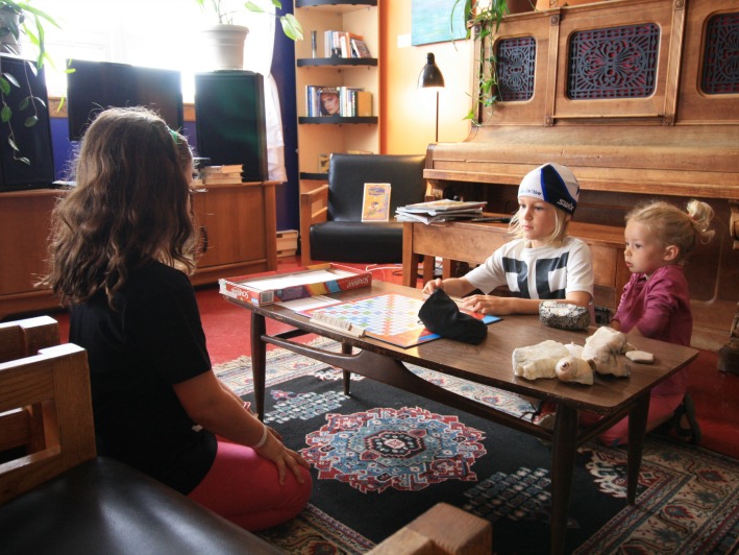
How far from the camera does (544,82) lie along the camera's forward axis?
326cm

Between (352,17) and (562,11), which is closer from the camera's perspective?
(562,11)

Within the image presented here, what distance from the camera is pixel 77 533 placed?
809 millimetres

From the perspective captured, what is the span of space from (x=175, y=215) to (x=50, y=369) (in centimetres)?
37

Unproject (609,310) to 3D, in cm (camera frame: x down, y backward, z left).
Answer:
(14, -267, -99)

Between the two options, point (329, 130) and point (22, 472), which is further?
point (329, 130)

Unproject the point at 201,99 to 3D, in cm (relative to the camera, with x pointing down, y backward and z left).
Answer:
(-108, -395, 102)

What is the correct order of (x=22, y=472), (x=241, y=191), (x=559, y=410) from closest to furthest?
(x=22, y=472) → (x=559, y=410) → (x=241, y=191)

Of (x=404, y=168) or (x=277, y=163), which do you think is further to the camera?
(x=277, y=163)

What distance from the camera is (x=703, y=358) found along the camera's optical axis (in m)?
2.73

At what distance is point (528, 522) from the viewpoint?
150 cm

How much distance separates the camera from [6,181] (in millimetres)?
3051

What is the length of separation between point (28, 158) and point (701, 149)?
3026 mm

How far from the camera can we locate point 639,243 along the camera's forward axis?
6.39 feet

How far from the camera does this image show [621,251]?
2.54 metres

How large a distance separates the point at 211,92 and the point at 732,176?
9.47 feet

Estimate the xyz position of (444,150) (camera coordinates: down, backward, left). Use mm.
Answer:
(-669, -3410, -397)

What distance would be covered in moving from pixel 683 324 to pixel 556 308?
1.80 feet

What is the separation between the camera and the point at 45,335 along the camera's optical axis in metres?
1.08

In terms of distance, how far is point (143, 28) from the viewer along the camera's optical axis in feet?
14.5

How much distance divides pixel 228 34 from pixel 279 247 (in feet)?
5.63

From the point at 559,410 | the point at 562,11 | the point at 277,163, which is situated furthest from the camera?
the point at 277,163

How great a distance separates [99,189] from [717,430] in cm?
191
